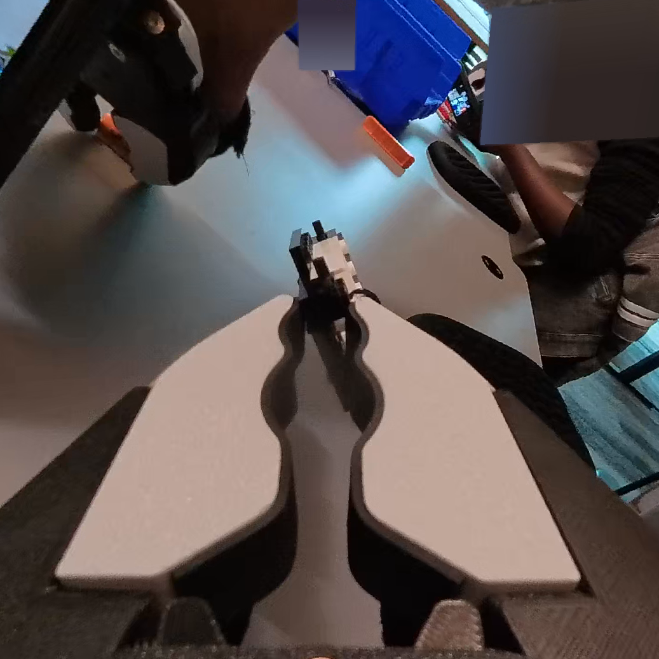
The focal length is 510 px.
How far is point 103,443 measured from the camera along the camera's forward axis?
8.1cm

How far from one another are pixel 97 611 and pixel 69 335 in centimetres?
16.0

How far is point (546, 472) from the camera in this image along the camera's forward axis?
78 mm

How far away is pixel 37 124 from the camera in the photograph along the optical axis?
0.128 meters

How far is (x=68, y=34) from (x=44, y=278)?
114 mm

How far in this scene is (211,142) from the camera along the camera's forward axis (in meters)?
0.201

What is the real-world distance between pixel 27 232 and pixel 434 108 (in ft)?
2.220

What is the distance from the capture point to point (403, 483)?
0.076m

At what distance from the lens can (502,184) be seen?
38.62 inches

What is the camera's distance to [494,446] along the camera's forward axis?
8.2 centimetres

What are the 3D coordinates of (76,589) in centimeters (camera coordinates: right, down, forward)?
(-3.0, 3.1, 6.1)

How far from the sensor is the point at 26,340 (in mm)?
185

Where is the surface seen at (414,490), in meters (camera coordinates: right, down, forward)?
(0.013, 0.024, 0.074)
